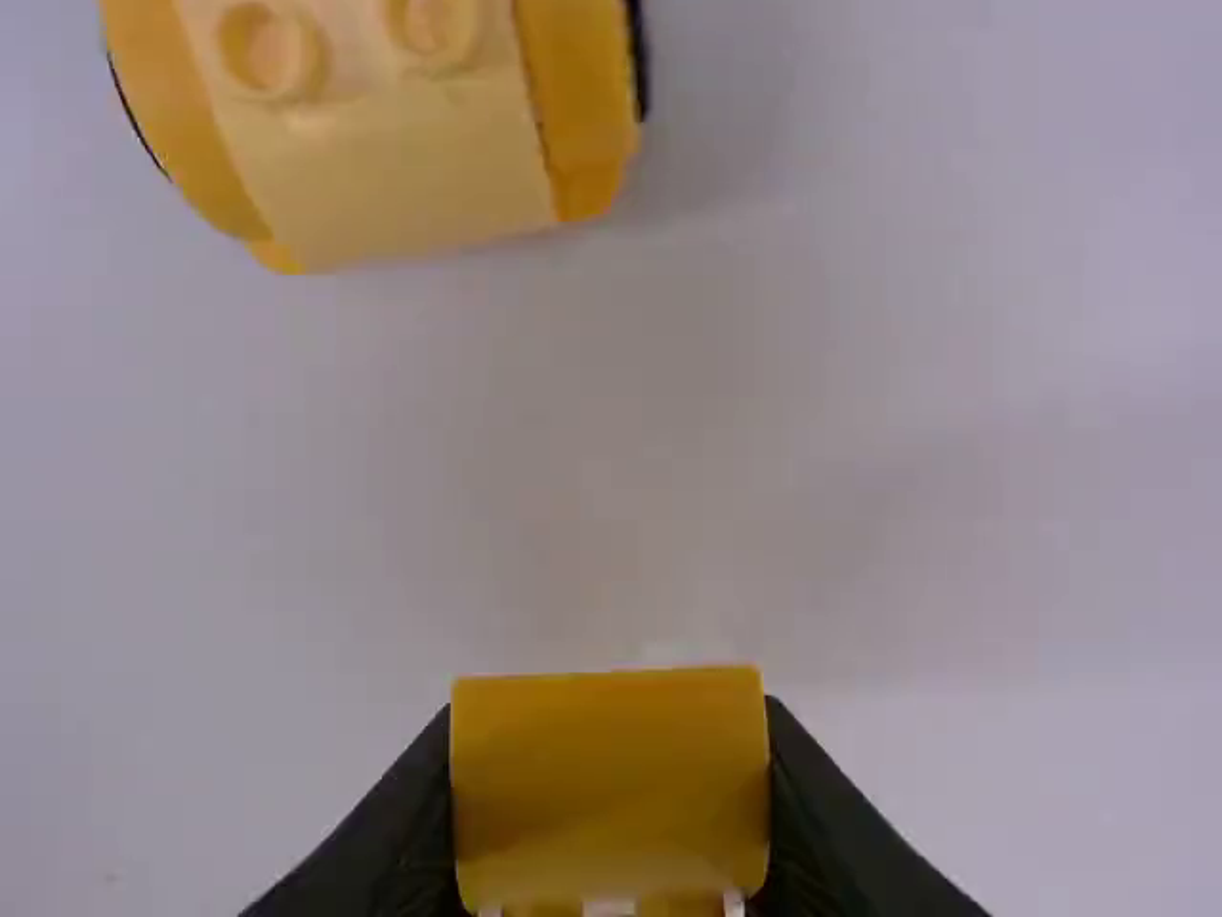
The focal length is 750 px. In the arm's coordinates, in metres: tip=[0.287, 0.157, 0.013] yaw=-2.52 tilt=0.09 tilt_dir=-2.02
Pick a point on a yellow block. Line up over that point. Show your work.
Yellow block: at (611, 784)
Spot straight below the gripper: (618, 741)
Error right in the image ≈ -0.002 m
Error up in the image ≈ 0.011 m (measured parallel to the ground, though from here the point appears below the landing spot)
Image right, in the arm's axes = (cos(yaw), sin(yaw)) = (cos(-2.52), sin(-2.52)) = (-0.813, -0.582)
Image up, in the arm's axes = (-sin(yaw), cos(yaw)) = (0.582, -0.813)
Move = error right × image right + error up × image up = -0.002 × (-0.813, -0.582) + 0.011 × (0.582, -0.813) = (0.008, -0.008) m
New position = tip + move = (0.287, 0.157) + (0.008, -0.008) = (0.295, 0.149) m
Distance to move = √(0.008² + (-0.008)²) = 0.011 m
Lined up before moving (within 0.02 m)? 0.011 < 0.02, so yes
